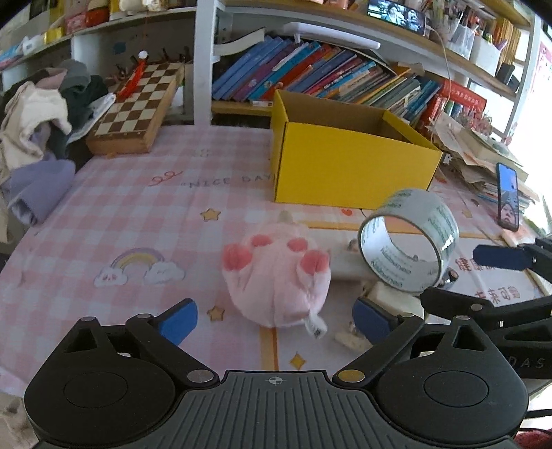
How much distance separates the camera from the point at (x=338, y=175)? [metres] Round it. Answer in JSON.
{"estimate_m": 0.33}
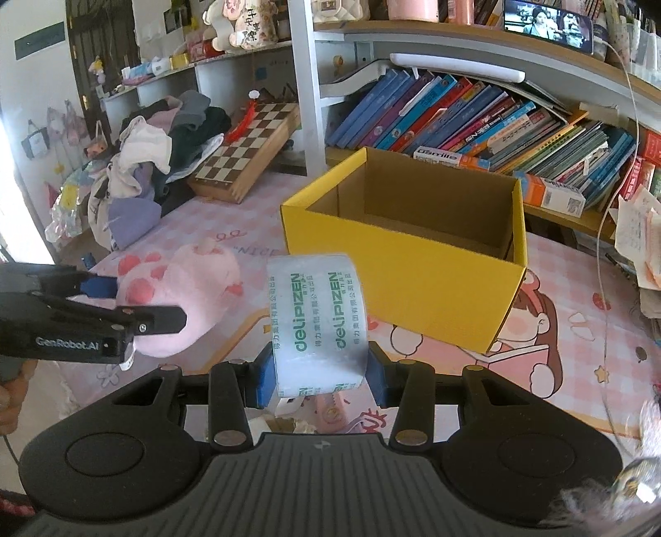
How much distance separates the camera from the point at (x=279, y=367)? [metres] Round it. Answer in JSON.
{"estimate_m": 0.12}
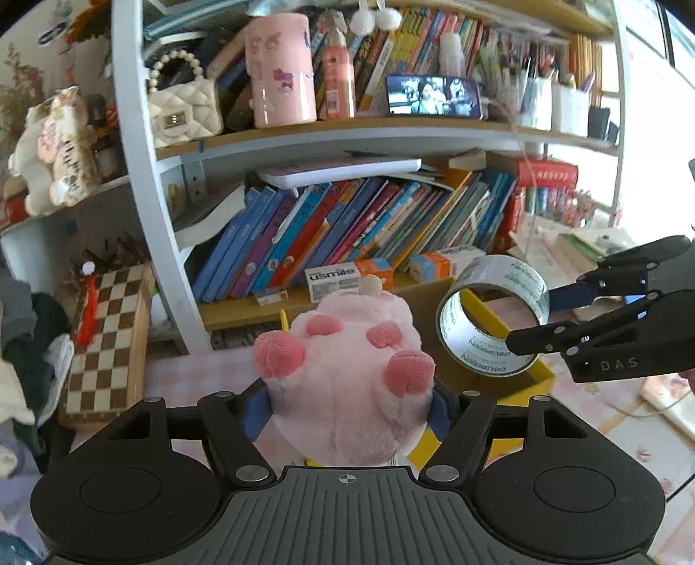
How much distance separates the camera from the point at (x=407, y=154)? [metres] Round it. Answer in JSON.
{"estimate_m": 0.64}
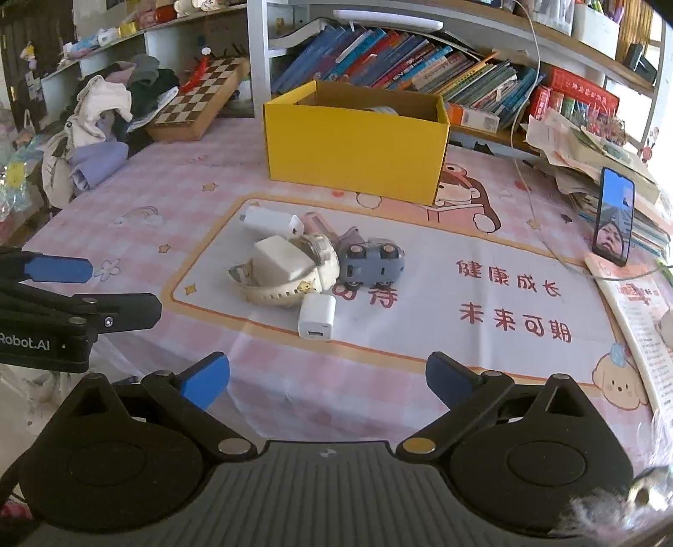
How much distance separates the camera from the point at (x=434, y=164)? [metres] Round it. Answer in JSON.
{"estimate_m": 0.36}
